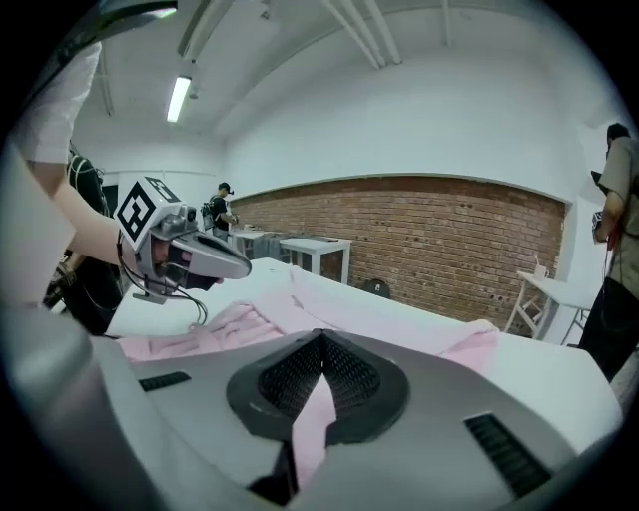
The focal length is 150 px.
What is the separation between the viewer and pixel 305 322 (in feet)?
0.931

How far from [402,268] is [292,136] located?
2175mm

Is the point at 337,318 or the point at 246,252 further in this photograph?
the point at 246,252

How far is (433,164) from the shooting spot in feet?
3.130

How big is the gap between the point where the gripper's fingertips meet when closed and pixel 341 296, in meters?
0.303

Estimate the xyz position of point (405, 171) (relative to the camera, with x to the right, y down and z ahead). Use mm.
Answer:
(703, -751, 1104)

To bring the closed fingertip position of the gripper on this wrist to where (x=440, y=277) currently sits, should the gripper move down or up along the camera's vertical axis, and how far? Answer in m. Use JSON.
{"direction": "down", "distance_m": 0.137}

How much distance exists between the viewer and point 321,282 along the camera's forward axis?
1.585 feet

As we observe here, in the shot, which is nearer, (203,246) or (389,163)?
(203,246)

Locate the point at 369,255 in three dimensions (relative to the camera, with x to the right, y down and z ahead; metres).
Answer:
(0.483, -0.016, 1.566)

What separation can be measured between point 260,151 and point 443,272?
309.8 cm

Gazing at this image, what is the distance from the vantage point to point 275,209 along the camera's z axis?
2.301m

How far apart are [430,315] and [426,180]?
1.342 meters

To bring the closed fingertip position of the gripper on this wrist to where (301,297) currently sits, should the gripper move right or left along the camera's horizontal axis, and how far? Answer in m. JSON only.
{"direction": "left", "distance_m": 0.056}

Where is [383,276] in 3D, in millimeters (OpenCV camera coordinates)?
(623, 206, 1515)

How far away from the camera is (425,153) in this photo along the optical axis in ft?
3.158

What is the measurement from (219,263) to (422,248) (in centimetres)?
150.6

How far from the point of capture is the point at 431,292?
49.19 inches

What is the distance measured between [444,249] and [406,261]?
373mm

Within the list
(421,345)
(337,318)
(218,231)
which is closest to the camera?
(421,345)

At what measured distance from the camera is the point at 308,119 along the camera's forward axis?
4.912 feet

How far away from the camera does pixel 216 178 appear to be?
9.781ft

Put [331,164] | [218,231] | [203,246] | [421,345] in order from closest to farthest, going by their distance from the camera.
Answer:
1. [203,246]
2. [421,345]
3. [331,164]
4. [218,231]

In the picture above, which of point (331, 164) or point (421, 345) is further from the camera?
point (331, 164)

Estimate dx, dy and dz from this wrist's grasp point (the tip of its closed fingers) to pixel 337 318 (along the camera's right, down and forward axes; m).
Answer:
(0.035, 0.079, 0.201)

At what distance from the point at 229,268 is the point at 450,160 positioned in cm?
154.9

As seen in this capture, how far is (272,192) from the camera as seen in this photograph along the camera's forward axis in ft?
7.482
